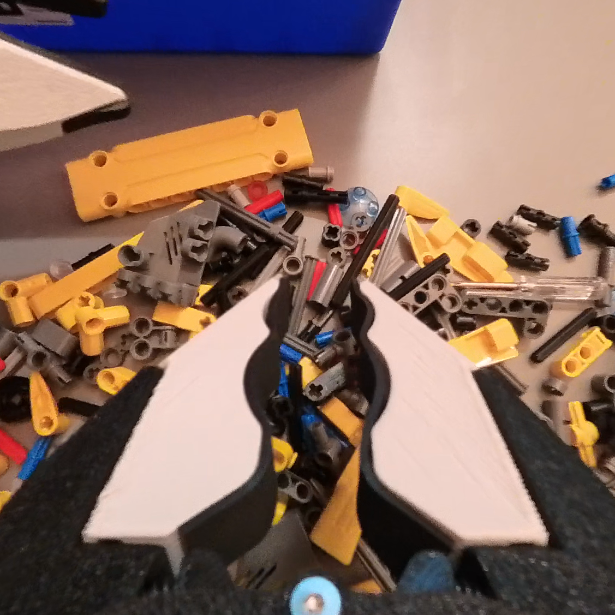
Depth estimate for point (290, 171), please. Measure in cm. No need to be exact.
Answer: Approximately 18 cm.
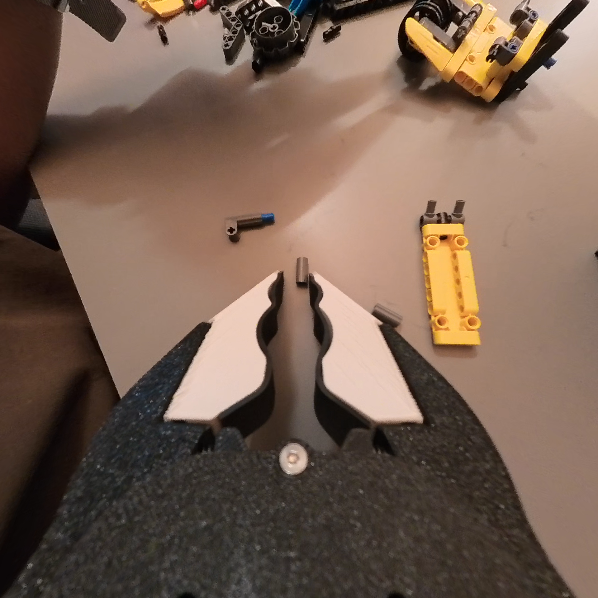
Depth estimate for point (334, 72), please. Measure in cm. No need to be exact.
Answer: Approximately 20 cm.
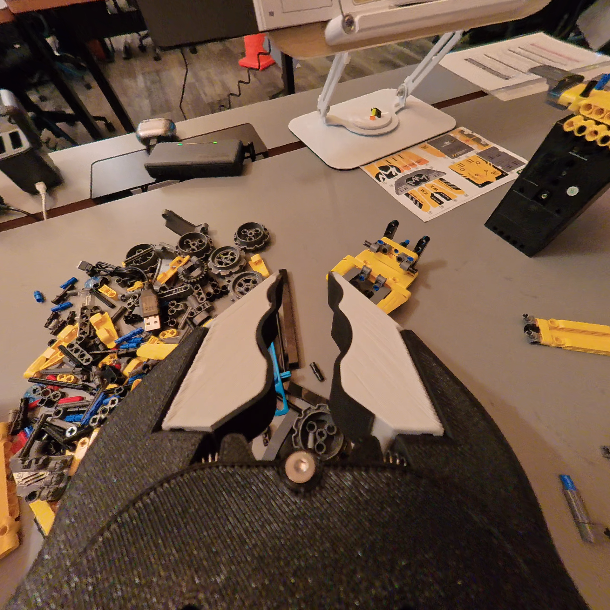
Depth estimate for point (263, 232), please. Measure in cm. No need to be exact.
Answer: Approximately 28 cm.
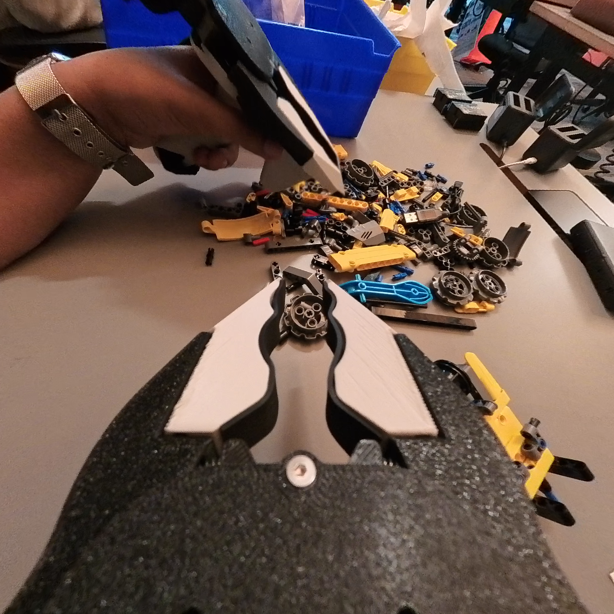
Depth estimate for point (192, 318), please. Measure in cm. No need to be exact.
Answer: Approximately 20 cm.
